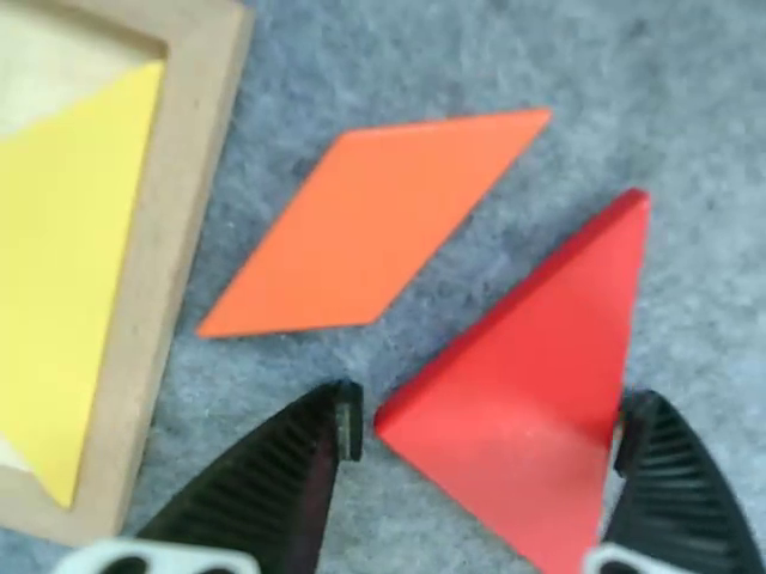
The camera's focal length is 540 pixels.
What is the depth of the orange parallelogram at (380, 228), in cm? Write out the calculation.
Physical span ≈ 2.5 cm
Edge pixels: (314, 171), (423, 265)
Span in pixels = √((423 - 314)² + (265 - 171)²) = 144 px
Distance from the camera = focal length · physical span / span in pixels = 540 · 2.5 / 144 = 9.4 cm
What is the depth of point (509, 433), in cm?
10.9
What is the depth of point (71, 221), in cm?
9.5
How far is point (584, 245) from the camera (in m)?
0.096
